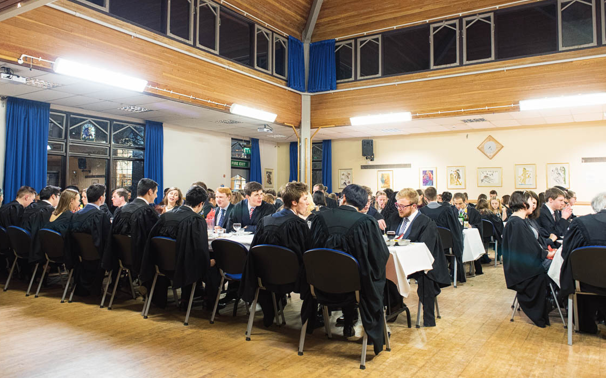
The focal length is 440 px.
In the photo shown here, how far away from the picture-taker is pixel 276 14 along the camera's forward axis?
11.0 metres

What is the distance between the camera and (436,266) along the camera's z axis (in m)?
4.44

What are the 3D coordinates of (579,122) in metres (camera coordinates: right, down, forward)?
(6.90, -1.66, 10.82)

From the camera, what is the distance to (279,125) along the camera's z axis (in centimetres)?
1184

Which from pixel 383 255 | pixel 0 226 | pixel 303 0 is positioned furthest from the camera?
pixel 303 0

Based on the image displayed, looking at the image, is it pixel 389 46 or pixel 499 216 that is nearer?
pixel 499 216

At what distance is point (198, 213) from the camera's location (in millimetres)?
4748

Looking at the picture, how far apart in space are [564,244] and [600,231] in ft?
1.01

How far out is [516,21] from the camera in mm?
12098

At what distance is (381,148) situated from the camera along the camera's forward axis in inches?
543

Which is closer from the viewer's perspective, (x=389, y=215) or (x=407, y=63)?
(x=389, y=215)

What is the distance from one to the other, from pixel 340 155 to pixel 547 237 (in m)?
9.59

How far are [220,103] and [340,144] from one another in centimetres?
596

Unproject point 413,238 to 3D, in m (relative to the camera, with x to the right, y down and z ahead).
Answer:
(1.14, 0.51, 4.55)

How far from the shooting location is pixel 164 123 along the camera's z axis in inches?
454

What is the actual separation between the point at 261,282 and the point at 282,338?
1.93 feet

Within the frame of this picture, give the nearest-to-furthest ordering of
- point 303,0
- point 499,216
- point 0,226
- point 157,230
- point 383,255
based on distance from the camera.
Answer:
point 383,255, point 157,230, point 0,226, point 499,216, point 303,0

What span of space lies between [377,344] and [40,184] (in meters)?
7.90

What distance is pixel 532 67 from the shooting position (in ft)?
30.3

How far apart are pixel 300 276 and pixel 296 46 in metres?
9.21

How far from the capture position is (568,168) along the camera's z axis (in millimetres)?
11016

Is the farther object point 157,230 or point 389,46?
point 389,46

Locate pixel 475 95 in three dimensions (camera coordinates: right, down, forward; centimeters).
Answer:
(390, -212, 983)
